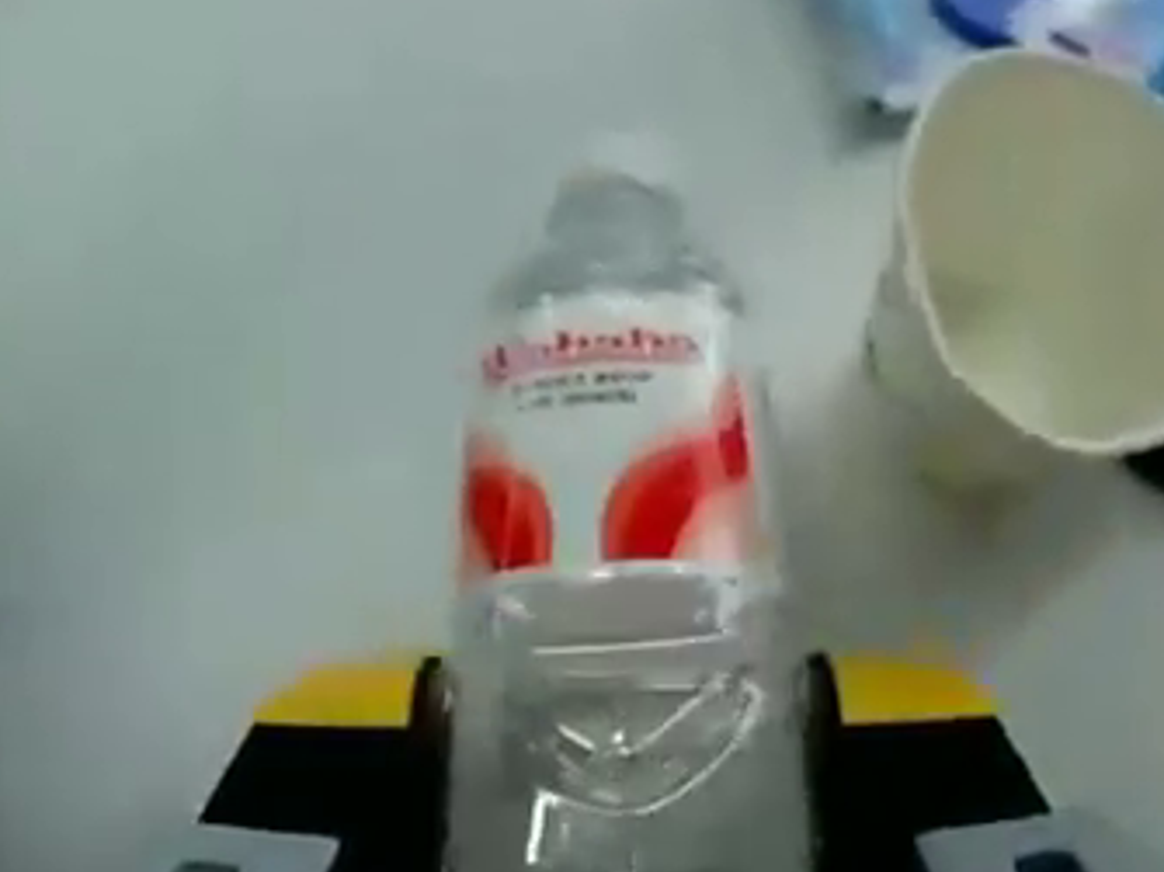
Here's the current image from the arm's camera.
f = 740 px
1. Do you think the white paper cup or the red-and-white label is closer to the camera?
the red-and-white label
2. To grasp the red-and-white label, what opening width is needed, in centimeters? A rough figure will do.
4 cm
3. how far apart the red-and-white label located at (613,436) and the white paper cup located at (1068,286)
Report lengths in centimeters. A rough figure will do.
11 cm
